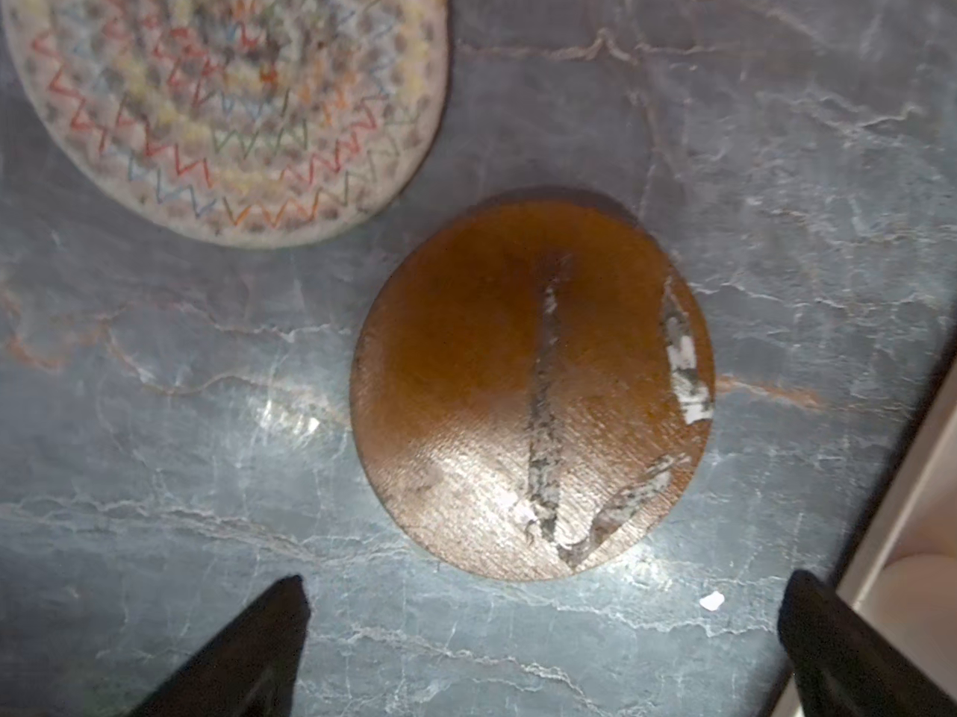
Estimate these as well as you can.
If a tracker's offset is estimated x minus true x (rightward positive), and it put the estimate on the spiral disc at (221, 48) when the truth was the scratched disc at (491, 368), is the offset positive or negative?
Negative.
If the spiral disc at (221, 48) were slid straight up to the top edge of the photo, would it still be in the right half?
No.
